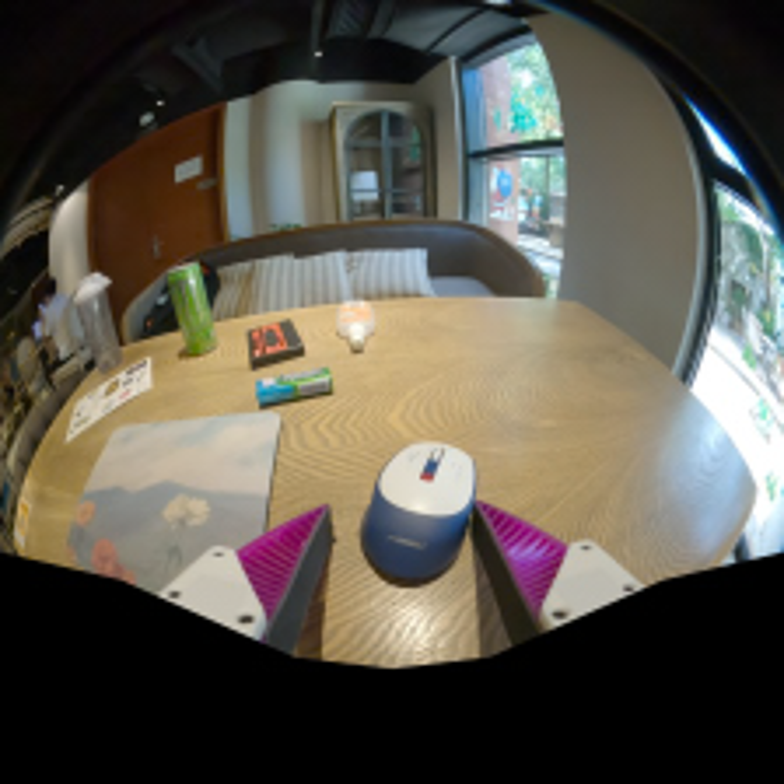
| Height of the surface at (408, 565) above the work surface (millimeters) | 33 |
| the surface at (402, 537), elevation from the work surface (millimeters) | 51 |
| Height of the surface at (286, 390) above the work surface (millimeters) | 16 |
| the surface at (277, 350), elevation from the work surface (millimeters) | 16 |
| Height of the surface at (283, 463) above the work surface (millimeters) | 0 |
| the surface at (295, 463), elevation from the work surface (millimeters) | 0 |
